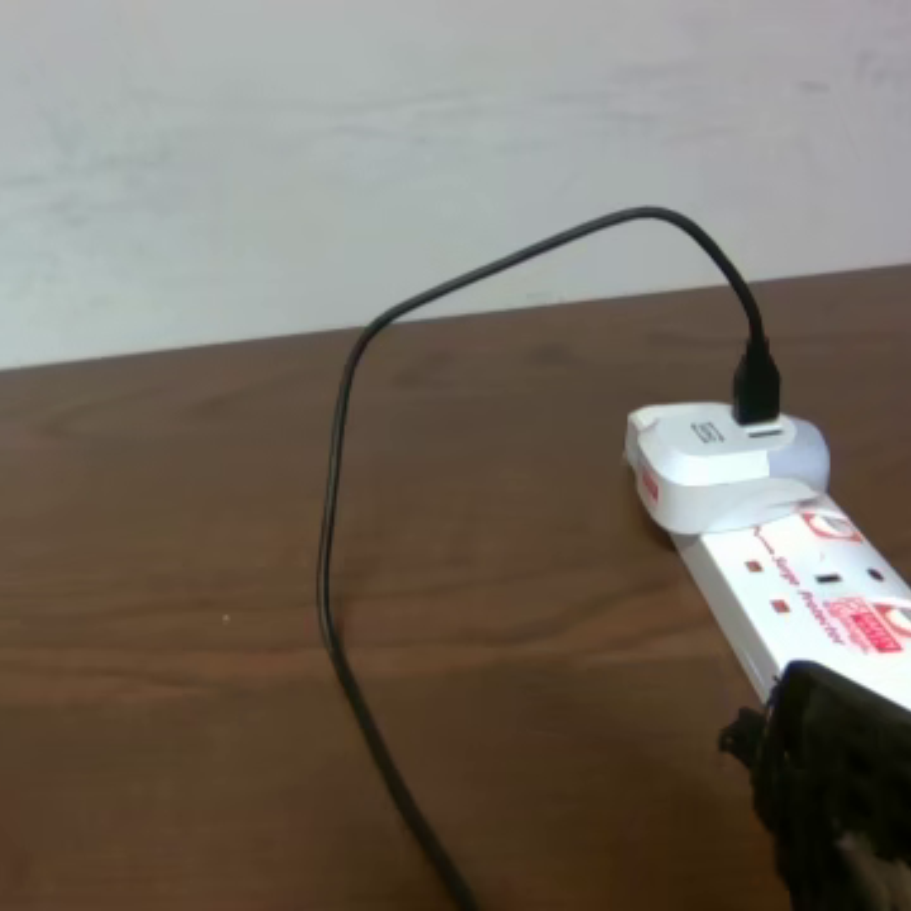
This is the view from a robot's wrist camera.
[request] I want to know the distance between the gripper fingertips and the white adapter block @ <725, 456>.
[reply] 11.0 inches
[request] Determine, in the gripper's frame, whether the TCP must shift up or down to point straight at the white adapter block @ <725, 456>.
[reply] down
